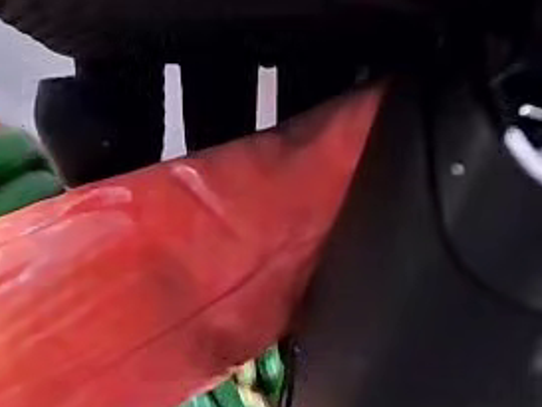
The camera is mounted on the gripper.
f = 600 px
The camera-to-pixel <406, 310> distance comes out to 6.7 cm.
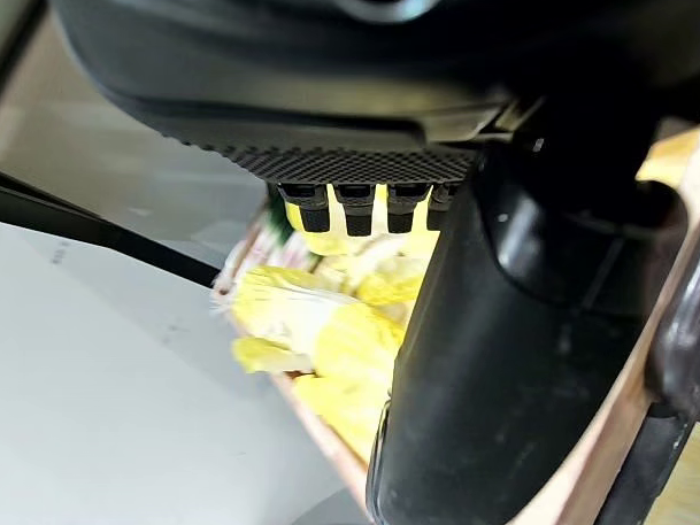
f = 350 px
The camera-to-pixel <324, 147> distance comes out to 7.0 cm.
